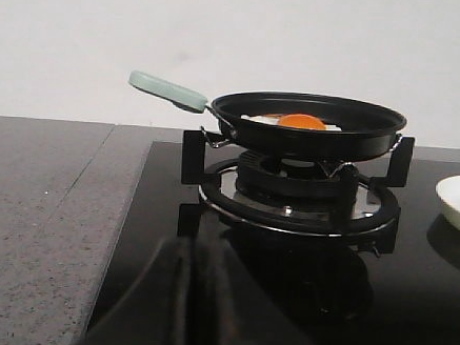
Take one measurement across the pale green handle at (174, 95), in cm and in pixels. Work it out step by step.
True size ≈ 6.6 cm
Edge pixels: (128, 78), (206, 107)
Size in pixels = √((206 − 128)² + (107 − 78)²) = 83 px
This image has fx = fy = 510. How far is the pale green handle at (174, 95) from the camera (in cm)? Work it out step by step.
Depth = focal length × true size ÷ size in pixels = 510 × 6.6 ÷ 83 = 40.6 cm
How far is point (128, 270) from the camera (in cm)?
33.1
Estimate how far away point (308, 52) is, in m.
0.712
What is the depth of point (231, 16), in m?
0.696
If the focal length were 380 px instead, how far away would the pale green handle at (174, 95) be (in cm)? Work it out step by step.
Depth = focal length × true size ÷ size in pixels = 380 × 6.6 ÷ 83 = 30.2 cm
